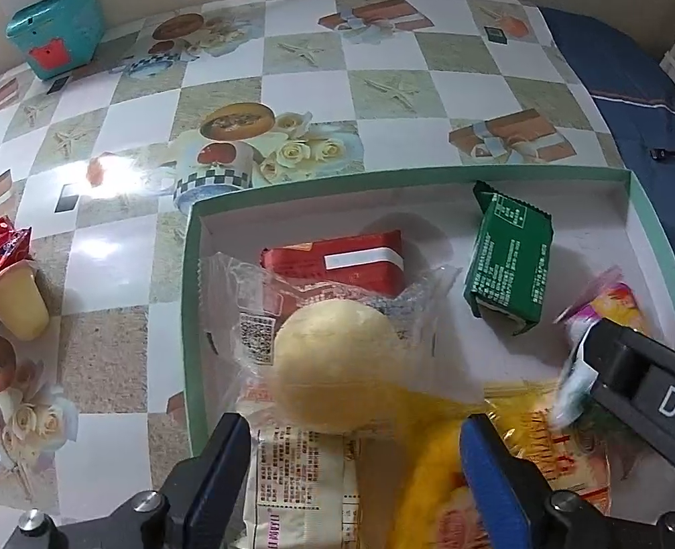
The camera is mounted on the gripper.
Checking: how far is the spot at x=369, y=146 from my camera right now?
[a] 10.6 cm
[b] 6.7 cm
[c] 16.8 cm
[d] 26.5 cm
d
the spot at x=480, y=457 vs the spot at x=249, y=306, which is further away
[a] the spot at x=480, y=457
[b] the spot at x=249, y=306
b
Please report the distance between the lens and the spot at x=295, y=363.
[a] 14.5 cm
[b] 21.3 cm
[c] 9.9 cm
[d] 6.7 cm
a
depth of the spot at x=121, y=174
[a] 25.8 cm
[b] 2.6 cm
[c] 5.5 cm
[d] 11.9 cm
a
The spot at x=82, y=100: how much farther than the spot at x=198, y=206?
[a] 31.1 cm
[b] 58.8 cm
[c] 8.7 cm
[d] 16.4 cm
c
